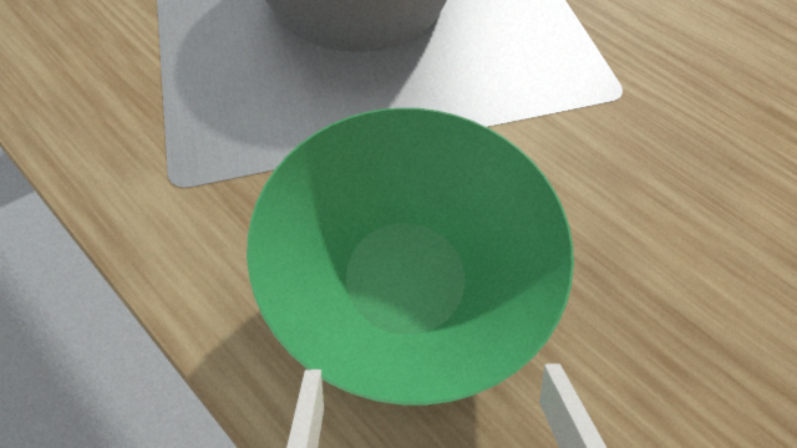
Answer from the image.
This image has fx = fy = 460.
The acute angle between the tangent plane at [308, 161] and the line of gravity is 30 degrees.
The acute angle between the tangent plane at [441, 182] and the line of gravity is 37 degrees.
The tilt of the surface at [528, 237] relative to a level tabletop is 55 degrees.
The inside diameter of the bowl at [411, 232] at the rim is 127 mm.
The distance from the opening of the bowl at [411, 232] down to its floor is 48 mm.
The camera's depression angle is 63 degrees.
